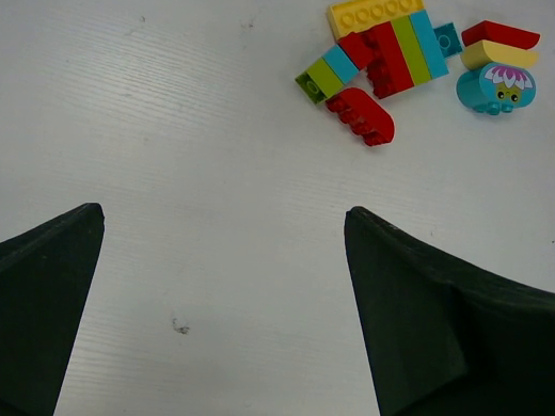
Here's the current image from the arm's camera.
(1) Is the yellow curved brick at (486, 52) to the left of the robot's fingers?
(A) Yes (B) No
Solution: (B) No
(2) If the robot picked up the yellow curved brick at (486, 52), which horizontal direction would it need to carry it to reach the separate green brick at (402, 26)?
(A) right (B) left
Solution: (B) left
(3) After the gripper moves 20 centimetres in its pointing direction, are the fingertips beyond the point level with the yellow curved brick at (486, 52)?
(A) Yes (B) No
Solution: (B) No
